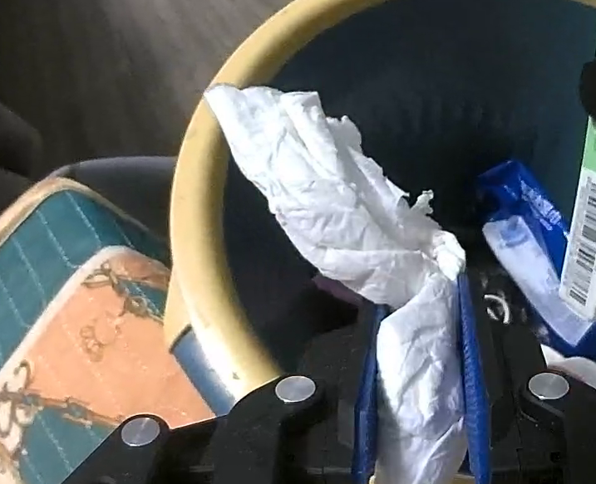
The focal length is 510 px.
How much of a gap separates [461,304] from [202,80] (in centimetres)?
55.6

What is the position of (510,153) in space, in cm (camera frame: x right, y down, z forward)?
(14.4, -6.0, 32.4)

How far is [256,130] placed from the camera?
0.114m

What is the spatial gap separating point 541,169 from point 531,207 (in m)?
0.032

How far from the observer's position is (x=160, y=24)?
671mm

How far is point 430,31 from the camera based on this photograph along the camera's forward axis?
9.79 inches

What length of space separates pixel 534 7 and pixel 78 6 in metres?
0.778

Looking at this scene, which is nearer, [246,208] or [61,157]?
[246,208]

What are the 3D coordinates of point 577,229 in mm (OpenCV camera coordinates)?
(80, -2, 133)

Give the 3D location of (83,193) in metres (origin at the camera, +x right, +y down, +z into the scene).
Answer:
(-0.113, -0.021, 0.251)

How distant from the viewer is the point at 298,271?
0.290m

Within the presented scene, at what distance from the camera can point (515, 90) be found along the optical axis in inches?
11.00

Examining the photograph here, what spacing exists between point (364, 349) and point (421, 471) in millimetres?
27

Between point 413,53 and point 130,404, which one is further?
point 413,53

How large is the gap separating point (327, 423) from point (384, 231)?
0.048 meters

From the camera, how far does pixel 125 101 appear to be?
0.610 m

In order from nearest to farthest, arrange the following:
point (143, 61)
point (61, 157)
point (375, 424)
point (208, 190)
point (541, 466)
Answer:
point (541, 466), point (375, 424), point (208, 190), point (61, 157), point (143, 61)

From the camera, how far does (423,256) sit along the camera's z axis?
0.114 meters

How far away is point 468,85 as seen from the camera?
0.926 ft

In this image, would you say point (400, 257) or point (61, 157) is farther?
point (61, 157)

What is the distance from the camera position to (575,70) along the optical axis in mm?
244

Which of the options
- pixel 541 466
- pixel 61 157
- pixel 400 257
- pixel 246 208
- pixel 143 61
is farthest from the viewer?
pixel 143 61

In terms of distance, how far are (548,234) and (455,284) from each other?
0.731 feet
